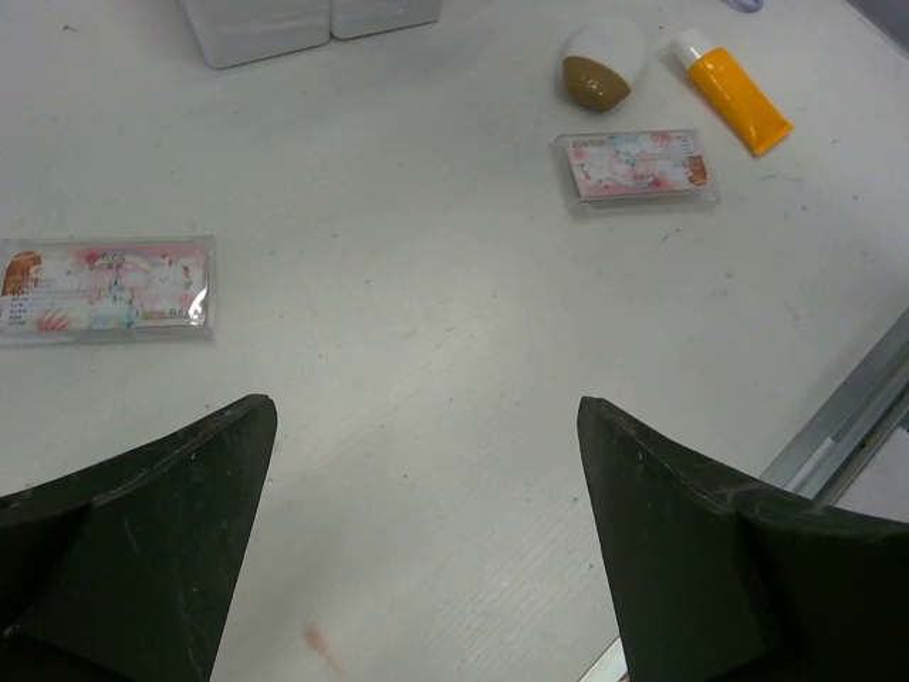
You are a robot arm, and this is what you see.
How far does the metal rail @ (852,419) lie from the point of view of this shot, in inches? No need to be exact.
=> 15
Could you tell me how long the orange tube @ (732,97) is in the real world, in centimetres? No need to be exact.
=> 12
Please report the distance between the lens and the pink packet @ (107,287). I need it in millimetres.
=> 315
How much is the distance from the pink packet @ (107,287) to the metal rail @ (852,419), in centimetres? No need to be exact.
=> 48
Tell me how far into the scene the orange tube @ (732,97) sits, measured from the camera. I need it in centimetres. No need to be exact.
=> 44
